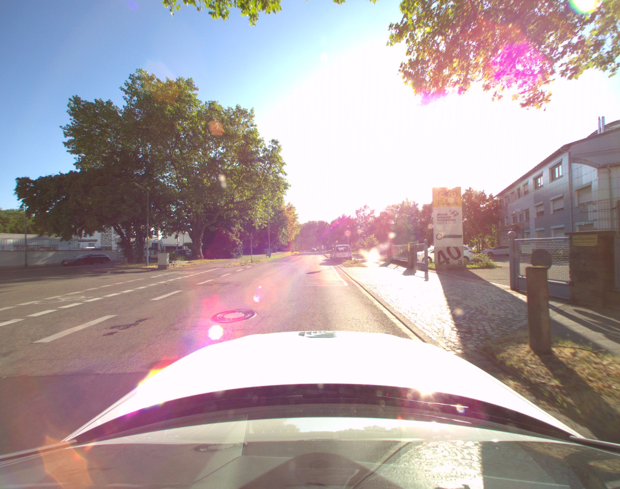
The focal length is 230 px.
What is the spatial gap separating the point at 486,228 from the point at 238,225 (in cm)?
4536

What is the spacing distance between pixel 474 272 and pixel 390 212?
41599 mm

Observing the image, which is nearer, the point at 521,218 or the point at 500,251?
the point at 500,251

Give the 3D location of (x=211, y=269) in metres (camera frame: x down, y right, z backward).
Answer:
(1.89, -7.36, -16.64)

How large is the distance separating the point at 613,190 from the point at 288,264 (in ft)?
85.0

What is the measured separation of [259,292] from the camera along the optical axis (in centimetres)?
762

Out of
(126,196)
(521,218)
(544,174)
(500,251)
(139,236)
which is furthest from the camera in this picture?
(521,218)

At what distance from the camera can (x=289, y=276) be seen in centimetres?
1207

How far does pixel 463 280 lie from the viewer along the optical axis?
29.2 ft

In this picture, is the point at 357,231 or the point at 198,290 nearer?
the point at 198,290

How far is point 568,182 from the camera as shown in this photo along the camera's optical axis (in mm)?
21943

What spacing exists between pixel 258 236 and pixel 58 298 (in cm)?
4337

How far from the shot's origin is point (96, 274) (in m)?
15.8

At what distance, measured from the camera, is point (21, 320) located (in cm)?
527

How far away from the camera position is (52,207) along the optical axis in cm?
2155

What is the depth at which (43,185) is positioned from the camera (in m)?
18.8

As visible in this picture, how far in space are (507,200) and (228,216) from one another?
4718cm

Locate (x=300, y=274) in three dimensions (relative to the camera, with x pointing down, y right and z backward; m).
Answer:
(1.69, -0.75, -12.70)

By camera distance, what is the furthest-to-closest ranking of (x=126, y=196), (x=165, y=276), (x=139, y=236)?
(x=139, y=236)
(x=126, y=196)
(x=165, y=276)

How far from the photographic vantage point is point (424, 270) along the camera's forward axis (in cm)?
1248

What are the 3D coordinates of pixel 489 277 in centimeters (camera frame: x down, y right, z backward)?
(142, 723, -957)

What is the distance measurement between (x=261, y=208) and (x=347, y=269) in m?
19.4
